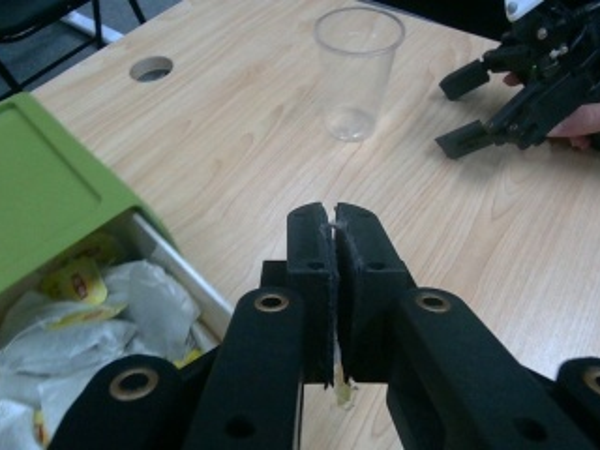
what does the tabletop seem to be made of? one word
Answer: wood
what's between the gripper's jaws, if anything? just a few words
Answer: looks like something thin and pale
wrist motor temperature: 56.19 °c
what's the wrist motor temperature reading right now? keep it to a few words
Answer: 56.19 °c
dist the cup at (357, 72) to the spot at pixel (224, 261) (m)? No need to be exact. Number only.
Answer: 0.17
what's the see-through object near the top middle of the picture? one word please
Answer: cup
